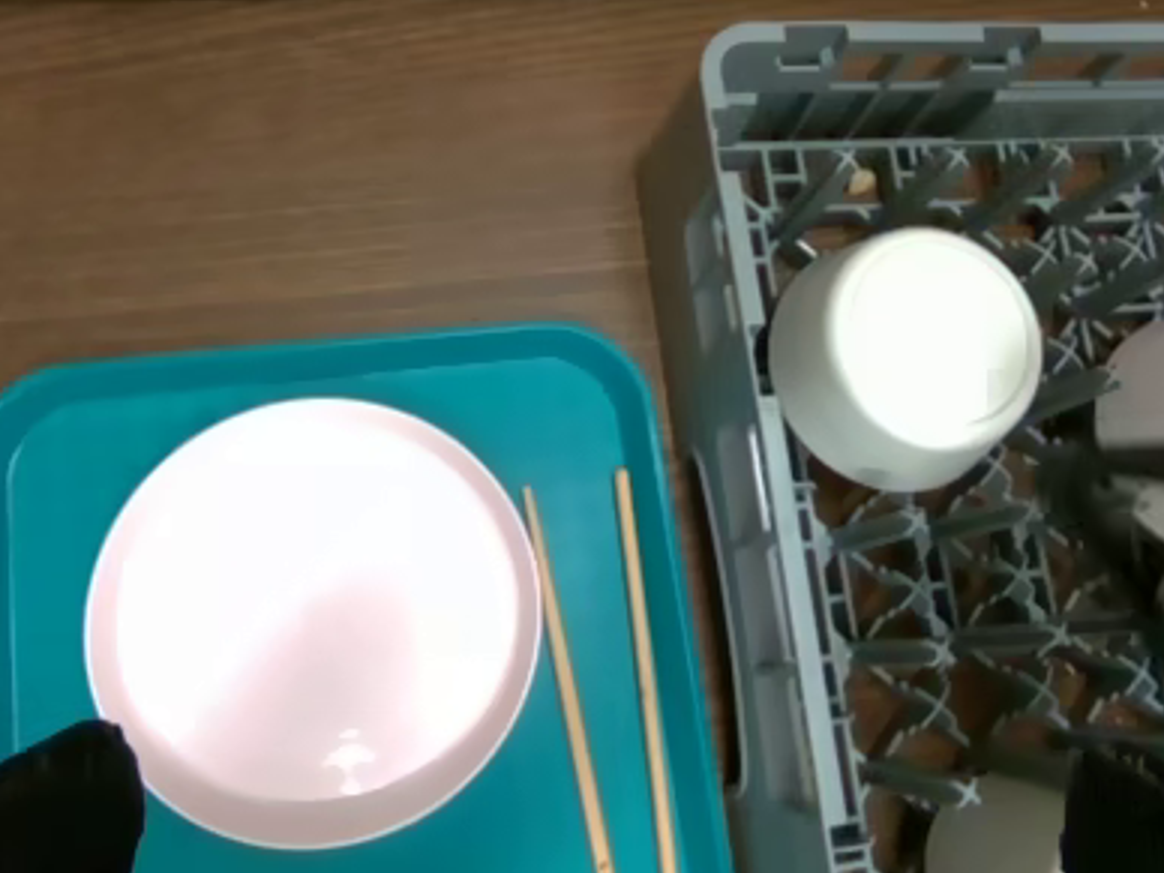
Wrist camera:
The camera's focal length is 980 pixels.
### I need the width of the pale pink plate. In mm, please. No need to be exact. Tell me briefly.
Maybe 189mm.

